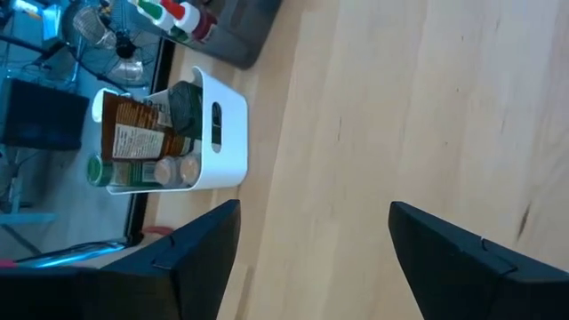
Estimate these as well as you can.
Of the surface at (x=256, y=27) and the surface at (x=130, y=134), the surface at (x=256, y=27) is lower.
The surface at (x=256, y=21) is 2.9 cm above the work surface.
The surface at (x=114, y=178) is 9.5 cm above the work surface.
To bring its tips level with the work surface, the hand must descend 18.6 cm.
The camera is 28.6 cm above the work surface.
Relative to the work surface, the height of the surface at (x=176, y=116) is 8.5 cm.
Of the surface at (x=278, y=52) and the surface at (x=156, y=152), the surface at (x=156, y=152) is higher.
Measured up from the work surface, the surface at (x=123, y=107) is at 10.6 cm.
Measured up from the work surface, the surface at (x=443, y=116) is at 0.0 cm.
